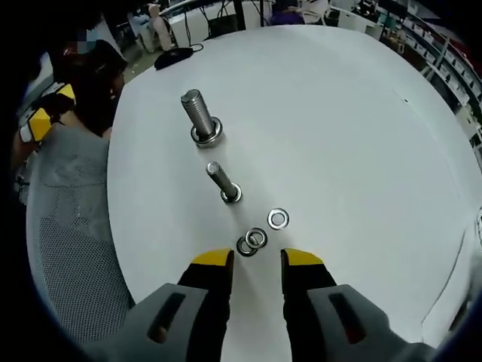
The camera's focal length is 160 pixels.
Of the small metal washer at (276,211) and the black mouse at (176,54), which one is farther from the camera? the black mouse
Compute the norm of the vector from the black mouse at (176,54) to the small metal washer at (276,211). around 42.8 cm
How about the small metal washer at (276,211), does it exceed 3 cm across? no
